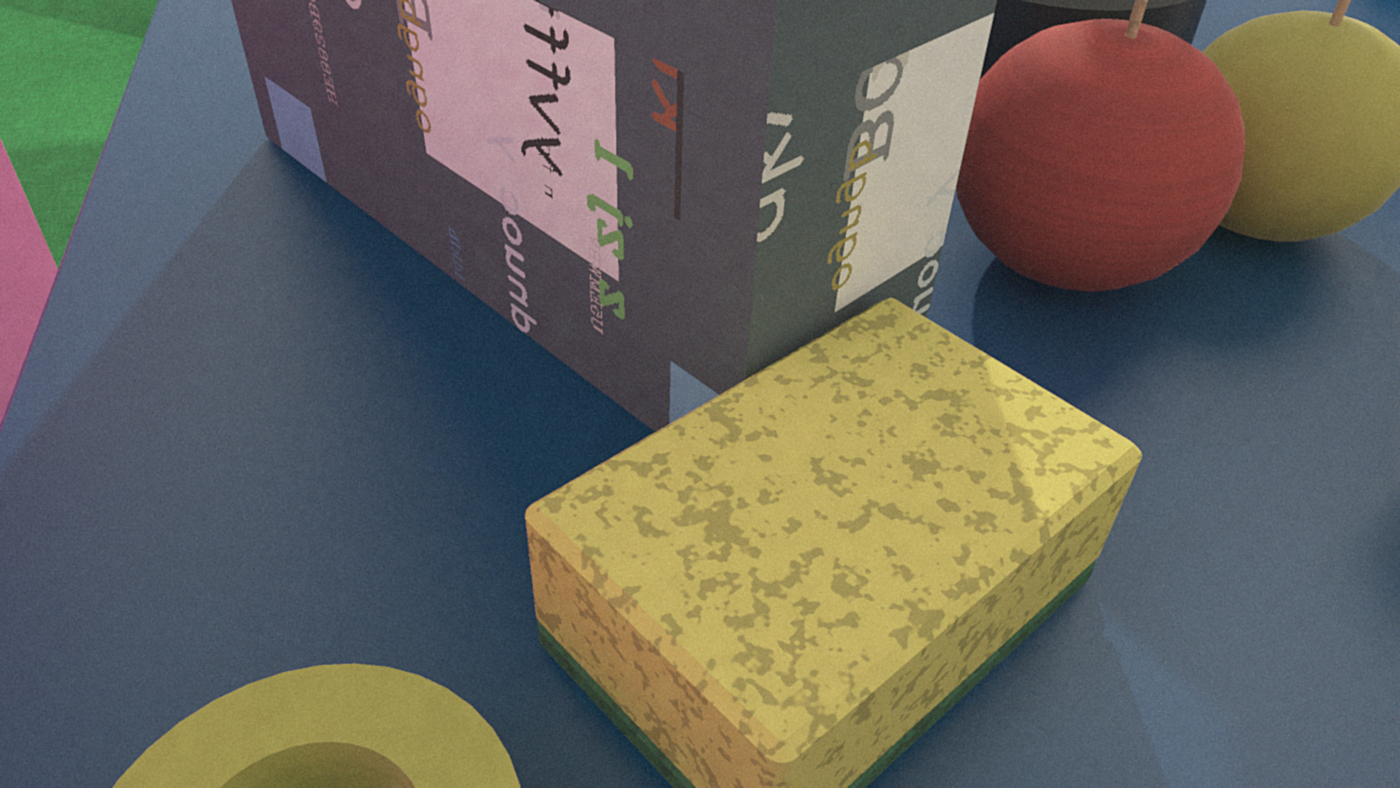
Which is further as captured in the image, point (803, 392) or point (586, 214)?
point (586, 214)

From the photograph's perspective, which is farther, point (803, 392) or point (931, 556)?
point (803, 392)

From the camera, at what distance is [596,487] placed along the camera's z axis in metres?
0.168

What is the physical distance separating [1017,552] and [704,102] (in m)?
0.084

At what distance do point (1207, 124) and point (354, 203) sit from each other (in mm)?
210

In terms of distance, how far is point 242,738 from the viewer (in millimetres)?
151

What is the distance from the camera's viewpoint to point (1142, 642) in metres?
0.192

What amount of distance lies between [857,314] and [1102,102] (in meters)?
0.074

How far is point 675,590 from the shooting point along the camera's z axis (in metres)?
0.154

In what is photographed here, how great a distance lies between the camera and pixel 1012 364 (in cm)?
24.9

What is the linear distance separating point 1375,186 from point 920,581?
0.610ft

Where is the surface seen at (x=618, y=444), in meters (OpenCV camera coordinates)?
(-0.017, 0.011, 0.225)

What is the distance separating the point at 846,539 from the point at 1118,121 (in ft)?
0.409

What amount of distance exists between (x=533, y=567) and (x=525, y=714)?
26mm

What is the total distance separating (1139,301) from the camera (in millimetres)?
270

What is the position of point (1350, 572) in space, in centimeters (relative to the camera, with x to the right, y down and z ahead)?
(12.4, 3.4, 20.6)

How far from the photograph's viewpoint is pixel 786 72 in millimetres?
158

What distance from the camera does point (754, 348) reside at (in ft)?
0.629

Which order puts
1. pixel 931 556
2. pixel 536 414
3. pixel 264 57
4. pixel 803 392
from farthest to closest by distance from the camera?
pixel 264 57
pixel 536 414
pixel 803 392
pixel 931 556

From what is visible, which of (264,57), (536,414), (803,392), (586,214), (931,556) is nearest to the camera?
(931,556)

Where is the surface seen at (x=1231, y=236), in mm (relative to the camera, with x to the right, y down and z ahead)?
(145, -43, 294)

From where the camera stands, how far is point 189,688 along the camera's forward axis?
0.586 feet
